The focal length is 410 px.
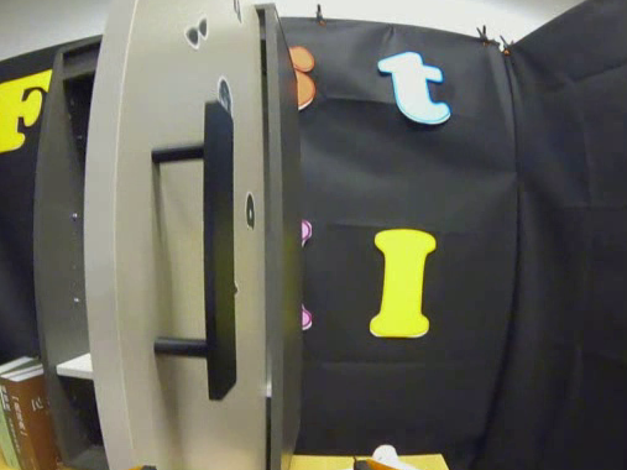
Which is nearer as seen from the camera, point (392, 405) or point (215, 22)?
point (215, 22)

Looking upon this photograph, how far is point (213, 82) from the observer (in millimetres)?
282

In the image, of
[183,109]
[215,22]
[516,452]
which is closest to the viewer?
[183,109]

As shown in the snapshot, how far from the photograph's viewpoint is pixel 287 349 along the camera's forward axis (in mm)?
479

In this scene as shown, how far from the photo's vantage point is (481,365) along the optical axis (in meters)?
0.997

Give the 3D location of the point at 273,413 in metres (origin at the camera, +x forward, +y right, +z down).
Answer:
(0.446, -0.044, 0.252)

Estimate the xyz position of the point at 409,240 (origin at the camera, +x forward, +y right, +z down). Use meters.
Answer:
(0.981, 0.244, 0.011)

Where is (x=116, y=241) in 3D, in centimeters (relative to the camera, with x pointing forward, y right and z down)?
(14.0, -7.5, 0.1)

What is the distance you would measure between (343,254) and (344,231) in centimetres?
6.1

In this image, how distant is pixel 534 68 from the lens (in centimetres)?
94.1

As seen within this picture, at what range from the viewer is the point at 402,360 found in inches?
37.56

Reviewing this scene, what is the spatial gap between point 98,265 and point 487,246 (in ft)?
3.428

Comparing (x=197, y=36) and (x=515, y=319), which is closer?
(x=197, y=36)

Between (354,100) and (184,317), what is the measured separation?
0.956m

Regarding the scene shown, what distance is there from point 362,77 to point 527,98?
492 mm

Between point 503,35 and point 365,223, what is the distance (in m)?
0.942

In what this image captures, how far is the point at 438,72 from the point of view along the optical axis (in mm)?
1048

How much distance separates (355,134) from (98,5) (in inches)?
39.46

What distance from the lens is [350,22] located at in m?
1.056

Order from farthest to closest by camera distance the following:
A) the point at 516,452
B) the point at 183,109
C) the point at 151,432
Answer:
the point at 516,452, the point at 183,109, the point at 151,432

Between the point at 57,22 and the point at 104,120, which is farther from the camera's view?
the point at 57,22

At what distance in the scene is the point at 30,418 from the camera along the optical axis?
478 mm

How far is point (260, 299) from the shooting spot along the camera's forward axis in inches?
16.95
